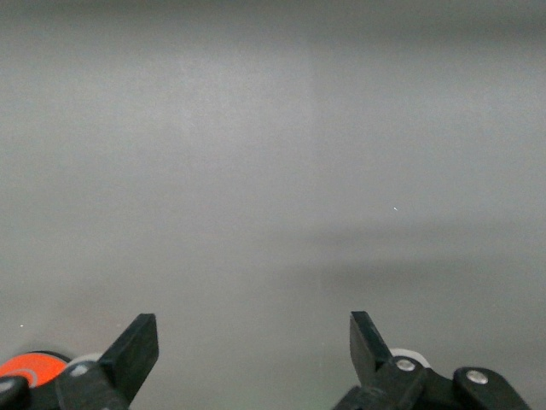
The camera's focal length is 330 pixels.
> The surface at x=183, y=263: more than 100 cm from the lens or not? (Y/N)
N
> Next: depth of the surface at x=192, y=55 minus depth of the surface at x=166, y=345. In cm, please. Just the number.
-8.6
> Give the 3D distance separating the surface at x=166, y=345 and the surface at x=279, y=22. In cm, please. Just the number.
59.7
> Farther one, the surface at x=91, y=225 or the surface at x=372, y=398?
surface at x=91, y=225
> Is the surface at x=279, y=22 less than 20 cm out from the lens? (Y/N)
N
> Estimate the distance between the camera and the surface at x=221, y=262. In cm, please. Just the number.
58.8
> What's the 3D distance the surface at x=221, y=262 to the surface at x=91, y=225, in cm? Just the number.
23.7
